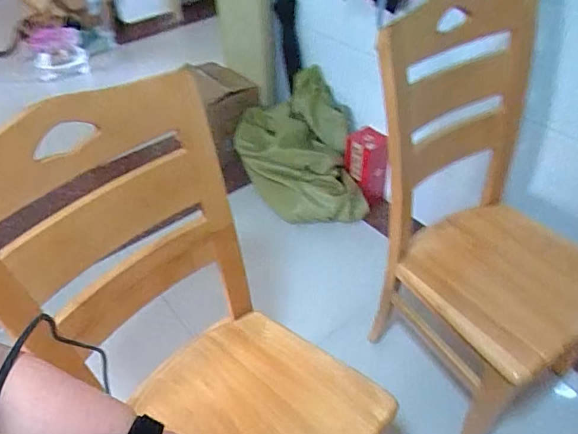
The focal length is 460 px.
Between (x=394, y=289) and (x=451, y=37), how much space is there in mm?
657

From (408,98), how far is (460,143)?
0.162 meters

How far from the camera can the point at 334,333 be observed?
1.597 meters

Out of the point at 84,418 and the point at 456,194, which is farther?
the point at 456,194

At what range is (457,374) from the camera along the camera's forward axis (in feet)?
4.301

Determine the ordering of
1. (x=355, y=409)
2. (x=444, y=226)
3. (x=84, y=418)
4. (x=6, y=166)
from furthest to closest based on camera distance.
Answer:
(x=444, y=226) → (x=355, y=409) → (x=6, y=166) → (x=84, y=418)

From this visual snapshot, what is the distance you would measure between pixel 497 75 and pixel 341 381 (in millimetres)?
810

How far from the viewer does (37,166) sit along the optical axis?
0.654 m

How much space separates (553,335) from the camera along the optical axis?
40.18 inches

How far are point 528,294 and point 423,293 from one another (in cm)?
24.6

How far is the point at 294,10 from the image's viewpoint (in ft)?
5.497

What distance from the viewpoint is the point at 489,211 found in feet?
3.898

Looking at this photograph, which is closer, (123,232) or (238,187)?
(123,232)

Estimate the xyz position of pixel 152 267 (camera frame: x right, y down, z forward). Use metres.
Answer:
(-0.249, 0.093, 0.832)

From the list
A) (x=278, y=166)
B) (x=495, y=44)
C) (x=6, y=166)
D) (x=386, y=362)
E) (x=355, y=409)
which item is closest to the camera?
(x=6, y=166)

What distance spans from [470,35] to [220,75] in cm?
145.7

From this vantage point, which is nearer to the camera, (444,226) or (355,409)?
(355,409)

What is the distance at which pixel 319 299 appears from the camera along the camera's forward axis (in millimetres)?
1719

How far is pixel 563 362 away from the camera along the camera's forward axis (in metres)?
1.342

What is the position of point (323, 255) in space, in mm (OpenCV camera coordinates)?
(135, 153, 1791)

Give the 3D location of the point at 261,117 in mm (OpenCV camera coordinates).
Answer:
(-114, -415, 1906)

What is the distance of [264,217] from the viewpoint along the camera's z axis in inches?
74.01

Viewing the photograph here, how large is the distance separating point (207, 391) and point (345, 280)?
892 mm
